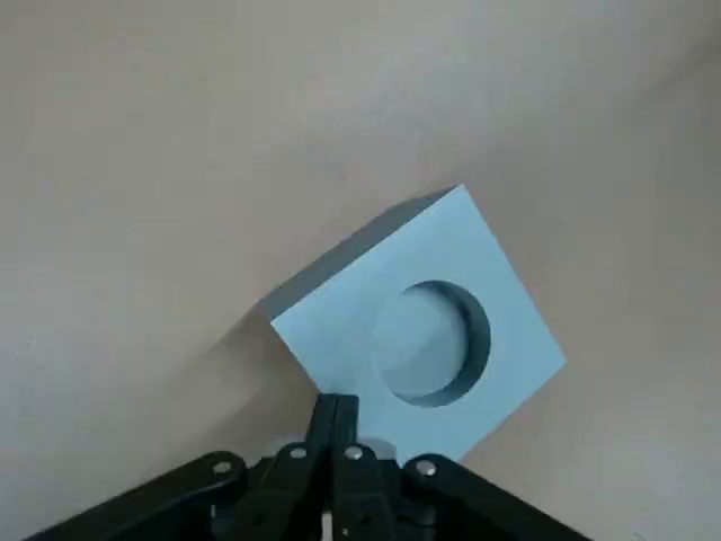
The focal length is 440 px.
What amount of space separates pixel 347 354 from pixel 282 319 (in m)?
0.027

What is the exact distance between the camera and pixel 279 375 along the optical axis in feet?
0.770

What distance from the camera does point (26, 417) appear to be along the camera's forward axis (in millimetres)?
206

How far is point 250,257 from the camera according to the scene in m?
0.227

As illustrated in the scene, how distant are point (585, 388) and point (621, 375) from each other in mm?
29

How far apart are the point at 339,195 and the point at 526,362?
0.126 m

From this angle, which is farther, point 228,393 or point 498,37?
point 498,37

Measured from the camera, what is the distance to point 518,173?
262 mm

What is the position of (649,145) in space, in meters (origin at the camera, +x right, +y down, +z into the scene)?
(0.188, -0.086, 0.284)

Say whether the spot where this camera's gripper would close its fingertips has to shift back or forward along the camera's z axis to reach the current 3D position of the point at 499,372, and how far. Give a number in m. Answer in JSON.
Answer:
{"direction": "forward", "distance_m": 0.020}

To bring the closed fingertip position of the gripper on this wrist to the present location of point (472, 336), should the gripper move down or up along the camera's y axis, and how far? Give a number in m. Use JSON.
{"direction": "up", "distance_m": 0.025}

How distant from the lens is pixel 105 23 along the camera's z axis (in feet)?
0.671

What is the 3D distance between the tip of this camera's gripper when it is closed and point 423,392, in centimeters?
4.2

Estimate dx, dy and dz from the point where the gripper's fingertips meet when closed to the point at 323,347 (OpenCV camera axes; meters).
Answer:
(-0.006, -0.025, 0.002)

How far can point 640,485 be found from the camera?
0.300 metres

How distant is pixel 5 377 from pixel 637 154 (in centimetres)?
37.7

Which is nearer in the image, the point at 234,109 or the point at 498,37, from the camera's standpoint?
the point at 234,109

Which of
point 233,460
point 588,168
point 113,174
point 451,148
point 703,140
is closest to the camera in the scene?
point 233,460

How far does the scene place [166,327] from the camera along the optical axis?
0.718 feet

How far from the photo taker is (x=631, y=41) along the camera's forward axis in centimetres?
27.6

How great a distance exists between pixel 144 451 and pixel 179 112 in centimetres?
17.1

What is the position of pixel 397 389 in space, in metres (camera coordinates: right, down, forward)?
(0.014, 0.046, 0.178)

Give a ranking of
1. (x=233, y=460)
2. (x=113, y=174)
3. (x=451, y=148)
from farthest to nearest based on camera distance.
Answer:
(x=451, y=148) → (x=113, y=174) → (x=233, y=460)

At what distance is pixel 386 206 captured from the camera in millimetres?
244

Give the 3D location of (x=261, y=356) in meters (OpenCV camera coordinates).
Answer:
(-0.053, 0.042, 0.232)

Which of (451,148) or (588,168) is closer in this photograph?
(451,148)

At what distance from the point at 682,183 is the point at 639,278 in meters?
0.072
